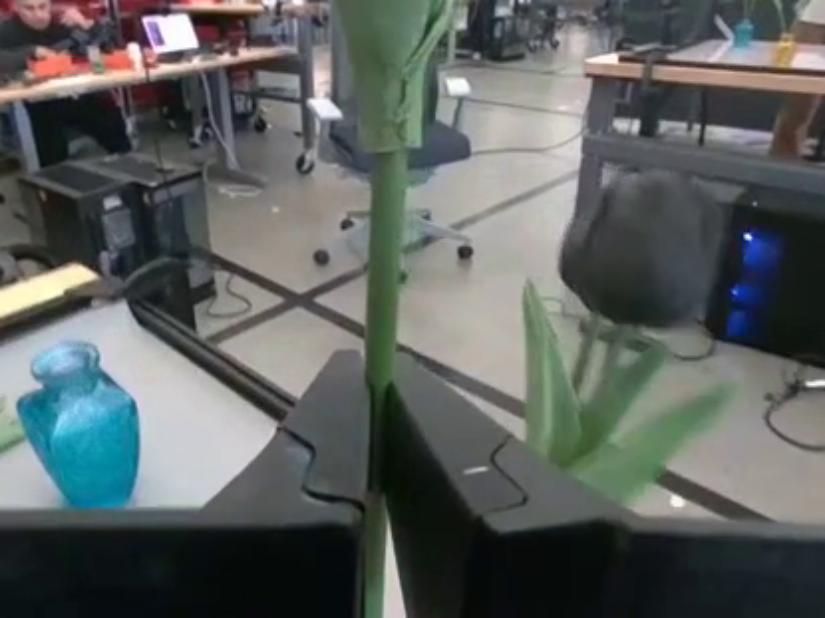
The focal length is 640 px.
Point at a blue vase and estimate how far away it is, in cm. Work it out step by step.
Position in the image: (80, 416)
Opposite edges: (39, 454), (131, 400)
Apparent span = √((131 - 39)² + (454 - 400)²) = 107 px
Actual span ≈ 7.1 cm
Depth = focal length × actual span / apparent span = 640 × 7.1 / 107 = 42.5 cm
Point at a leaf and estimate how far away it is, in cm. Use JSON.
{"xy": [551, 422], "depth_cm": 20.1}
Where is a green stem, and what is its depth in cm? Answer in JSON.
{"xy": [388, 161], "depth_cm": 8.7}
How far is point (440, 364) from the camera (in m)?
2.080
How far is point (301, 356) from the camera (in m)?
2.130
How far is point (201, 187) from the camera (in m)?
2.436
